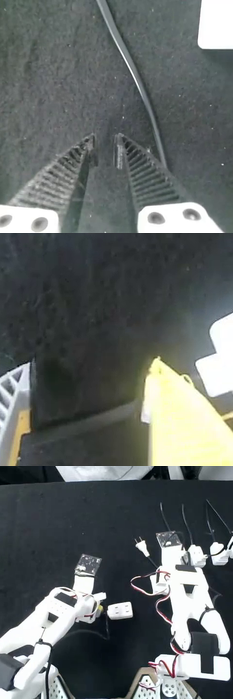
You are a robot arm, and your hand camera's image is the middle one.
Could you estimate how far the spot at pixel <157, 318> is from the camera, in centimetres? 12.6cm.
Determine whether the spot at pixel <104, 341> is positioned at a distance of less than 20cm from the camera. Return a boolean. True
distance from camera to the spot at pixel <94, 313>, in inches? 4.8in.
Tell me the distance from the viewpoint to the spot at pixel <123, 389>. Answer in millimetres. 129mm.
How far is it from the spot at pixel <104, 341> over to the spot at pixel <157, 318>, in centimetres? 1.7cm.
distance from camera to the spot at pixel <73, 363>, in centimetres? 12.5cm.
